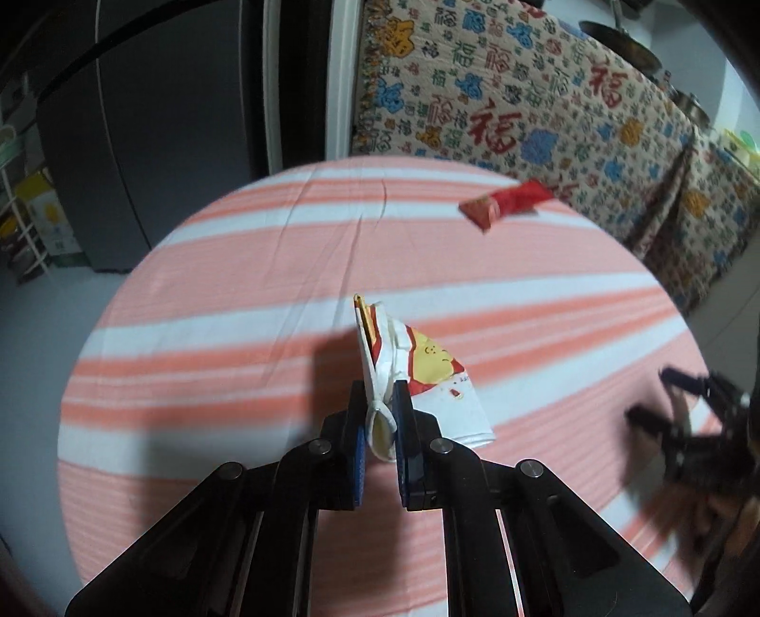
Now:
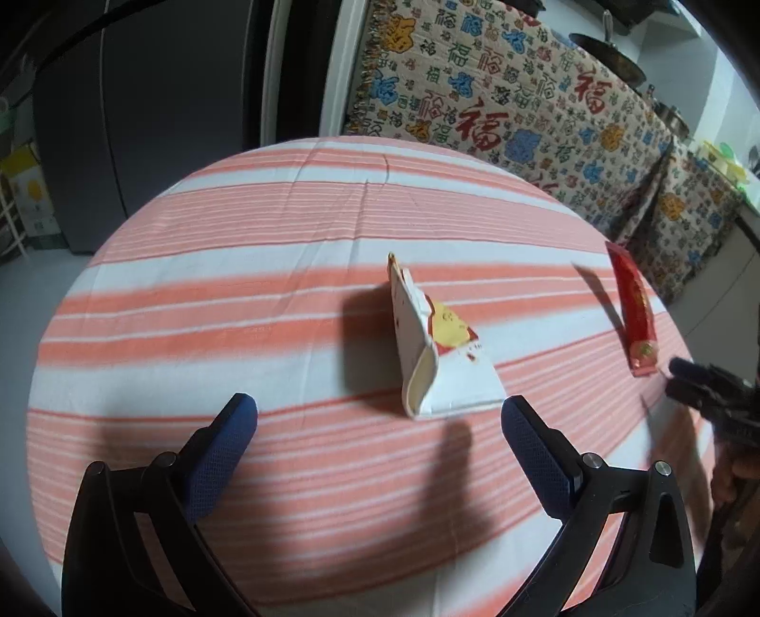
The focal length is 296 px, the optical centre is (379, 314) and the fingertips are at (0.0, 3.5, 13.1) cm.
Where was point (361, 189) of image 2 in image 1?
[353, 228]
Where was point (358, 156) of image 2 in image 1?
[355, 186]
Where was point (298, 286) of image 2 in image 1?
[281, 356]
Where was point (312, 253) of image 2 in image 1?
[296, 316]
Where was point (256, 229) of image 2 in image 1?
[244, 287]
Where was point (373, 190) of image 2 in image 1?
[367, 228]
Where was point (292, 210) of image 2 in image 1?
[281, 263]
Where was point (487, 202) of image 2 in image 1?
[494, 229]
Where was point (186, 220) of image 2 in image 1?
[180, 278]
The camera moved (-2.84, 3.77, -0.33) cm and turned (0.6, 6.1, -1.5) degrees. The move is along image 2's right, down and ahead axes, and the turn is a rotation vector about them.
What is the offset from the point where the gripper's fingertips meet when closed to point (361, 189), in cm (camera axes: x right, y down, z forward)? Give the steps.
In image 1: (353, 228)
Lens distortion: too large to triangulate
Estimated depth ≈ 23.3 cm
Right of the camera ≈ -1.5 cm
Down from the camera ≈ -10.6 cm
From the fingertips = (right, down, depth) - fingertips = (-1.5, -10.6, 23.3) - (0.0, 3.5, 13.1) = (-1.5, -14.1, 10.2) cm
Would the fingertips close on that exact spot? no
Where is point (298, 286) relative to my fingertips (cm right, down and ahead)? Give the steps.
In image 1: (281, 356)
Lens distortion: small
Corrected for the turn = (281, 356) rotated by (-0.6, -6.1, 1.5) degrees = (243, 358)
Parallax in y = 358 - 286 = 72 px
Pixels from centre = 358 - 314 = 44 px
Depth = (focal length · move down - pixels from centre · move ahead) / parallax = (296 · 3.77 - 44 · (-0.33)) / 72 = (1115.92 - (-14.52)) / 72 = 1130.44 / 72 = 15.7 cm
Right of the camera = (x - centre x) · depth / focal length = (298 - 379) · 15.7 / 296 = -4.3 cm
Down from the camera = (y - centre y) · depth / focal length = (286 - 314) · 15.7 / 296 = -1.5 cm
From the fingertips = (right, down, depth) - fingertips = (-4.3, -1.5, 15.7) - (0.0, 3.5, 13.1) = (-4.3, -5.0, 2.6) cm
Would the fingertips close on that exact spot? no
